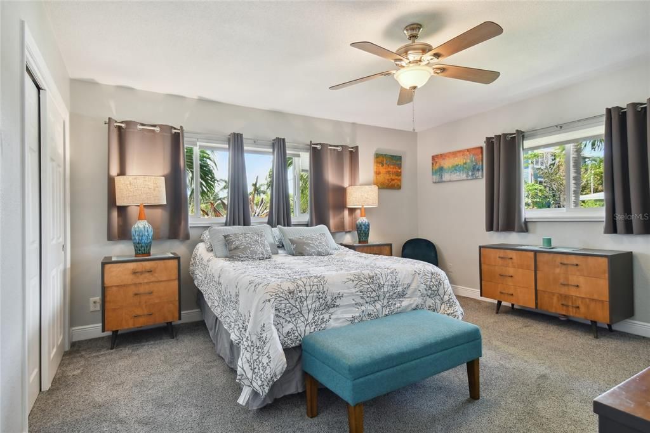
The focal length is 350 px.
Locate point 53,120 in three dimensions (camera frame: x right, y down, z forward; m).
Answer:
(-2.00, -0.71, 2.54)

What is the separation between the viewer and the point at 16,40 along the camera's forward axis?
5.20 feet

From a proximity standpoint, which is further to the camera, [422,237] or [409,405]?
[422,237]

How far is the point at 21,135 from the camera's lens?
1650 millimetres

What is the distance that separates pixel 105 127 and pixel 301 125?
214 centimetres

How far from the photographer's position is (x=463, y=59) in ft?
9.65

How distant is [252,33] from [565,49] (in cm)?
247

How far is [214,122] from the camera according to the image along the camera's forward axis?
388 cm

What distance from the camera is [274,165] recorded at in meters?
4.10

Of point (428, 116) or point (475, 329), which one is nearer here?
point (475, 329)

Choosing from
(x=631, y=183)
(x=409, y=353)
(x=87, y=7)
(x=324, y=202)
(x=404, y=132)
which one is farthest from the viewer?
(x=404, y=132)

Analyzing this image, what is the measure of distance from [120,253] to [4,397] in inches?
85.4

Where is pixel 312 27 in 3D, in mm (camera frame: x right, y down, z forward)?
(-87, -1324, 2420)

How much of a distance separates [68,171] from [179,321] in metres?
1.77

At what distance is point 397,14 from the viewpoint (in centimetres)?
228

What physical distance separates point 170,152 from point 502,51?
3208 mm

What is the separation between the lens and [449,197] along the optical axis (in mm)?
4863

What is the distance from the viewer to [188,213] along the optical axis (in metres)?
3.62

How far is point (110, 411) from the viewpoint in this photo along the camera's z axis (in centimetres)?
196

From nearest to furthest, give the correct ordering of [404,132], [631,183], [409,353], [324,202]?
[409,353] < [631,183] < [324,202] < [404,132]

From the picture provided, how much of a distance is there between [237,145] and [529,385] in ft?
11.1

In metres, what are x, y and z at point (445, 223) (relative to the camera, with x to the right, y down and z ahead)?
(1.72, 0.10, 4.94)
